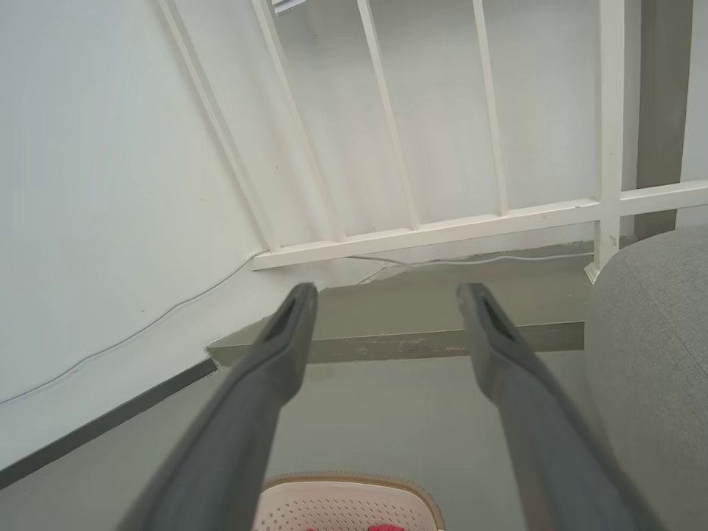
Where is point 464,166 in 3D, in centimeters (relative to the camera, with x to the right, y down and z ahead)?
(25.6, -22.7, 81.5)

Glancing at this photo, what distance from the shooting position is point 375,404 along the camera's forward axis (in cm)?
74.8

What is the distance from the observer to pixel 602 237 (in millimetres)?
714

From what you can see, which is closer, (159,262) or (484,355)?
(484,355)

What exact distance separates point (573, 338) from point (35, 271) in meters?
1.132

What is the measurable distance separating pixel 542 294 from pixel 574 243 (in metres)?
0.237

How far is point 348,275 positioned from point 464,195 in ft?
1.483

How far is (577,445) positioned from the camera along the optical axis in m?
0.058

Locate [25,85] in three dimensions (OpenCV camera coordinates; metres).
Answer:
(-0.623, -0.343, 0.692)

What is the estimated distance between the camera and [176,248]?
914 mm

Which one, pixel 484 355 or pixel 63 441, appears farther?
pixel 63 441

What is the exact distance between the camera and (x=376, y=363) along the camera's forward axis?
0.856 meters

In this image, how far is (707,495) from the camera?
224 mm

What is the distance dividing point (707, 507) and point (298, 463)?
0.613 meters

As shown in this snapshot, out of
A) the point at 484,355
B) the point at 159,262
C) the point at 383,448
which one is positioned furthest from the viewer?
the point at 159,262

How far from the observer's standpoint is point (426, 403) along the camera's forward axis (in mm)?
706

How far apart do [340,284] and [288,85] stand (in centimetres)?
59.4

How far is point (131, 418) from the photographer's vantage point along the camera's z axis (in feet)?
3.186

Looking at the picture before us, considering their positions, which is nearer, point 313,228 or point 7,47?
point 7,47

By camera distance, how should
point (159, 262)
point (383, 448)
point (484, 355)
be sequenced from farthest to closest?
point (159, 262) > point (383, 448) > point (484, 355)

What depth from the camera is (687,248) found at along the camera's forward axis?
1.180 ft

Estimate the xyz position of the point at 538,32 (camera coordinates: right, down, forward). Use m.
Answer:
(0.371, -0.468, 0.691)

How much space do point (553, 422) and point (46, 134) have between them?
3.211ft
